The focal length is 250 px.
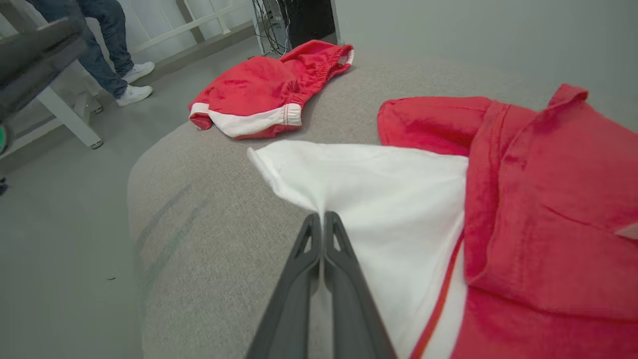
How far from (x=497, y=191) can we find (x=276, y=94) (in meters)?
0.25

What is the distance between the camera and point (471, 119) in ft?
0.61

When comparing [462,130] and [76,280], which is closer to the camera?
[462,130]

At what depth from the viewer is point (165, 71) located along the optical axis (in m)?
1.93

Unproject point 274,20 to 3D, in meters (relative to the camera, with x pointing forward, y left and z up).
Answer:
(1.588, 0.292, 1.173)

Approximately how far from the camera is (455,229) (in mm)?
134

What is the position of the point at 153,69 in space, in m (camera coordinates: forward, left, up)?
(1.871, 1.288, 1.016)

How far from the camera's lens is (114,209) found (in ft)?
3.30

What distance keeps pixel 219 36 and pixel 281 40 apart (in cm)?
80.4

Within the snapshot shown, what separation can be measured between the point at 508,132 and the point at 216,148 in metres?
0.29

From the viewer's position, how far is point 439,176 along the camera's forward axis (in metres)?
0.15

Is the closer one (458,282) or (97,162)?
(458,282)

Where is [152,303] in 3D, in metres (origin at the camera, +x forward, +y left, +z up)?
(0.194, 0.134, -0.083)

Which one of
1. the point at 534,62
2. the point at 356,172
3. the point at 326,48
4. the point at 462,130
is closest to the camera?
the point at 356,172

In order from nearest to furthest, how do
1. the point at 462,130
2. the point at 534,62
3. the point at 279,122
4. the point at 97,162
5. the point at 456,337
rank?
1. the point at 456,337
2. the point at 462,130
3. the point at 279,122
4. the point at 534,62
5. the point at 97,162

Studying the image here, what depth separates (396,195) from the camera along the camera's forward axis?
140 mm

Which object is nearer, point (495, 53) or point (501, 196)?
point (501, 196)

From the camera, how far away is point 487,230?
4.83 inches

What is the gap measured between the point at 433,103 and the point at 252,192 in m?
0.18

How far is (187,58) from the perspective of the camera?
1977 mm

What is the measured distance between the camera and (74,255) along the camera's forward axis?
2.878 ft

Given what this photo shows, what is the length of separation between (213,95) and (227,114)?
0.239ft

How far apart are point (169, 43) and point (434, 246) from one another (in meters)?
2.52
